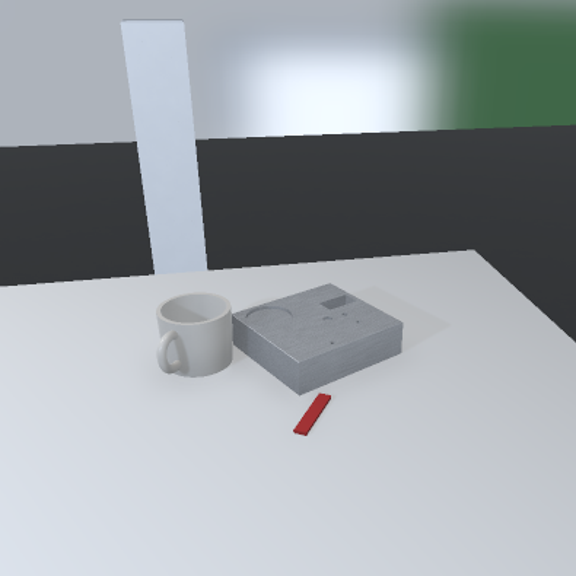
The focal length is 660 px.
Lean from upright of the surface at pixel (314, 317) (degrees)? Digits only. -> 90
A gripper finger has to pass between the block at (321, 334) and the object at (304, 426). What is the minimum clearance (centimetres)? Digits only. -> 1.3
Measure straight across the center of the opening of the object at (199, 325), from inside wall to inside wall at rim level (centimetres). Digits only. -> 6.9
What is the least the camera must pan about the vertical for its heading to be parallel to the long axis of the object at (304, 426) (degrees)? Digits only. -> 25
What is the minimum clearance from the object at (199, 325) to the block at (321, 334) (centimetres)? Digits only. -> 0.8
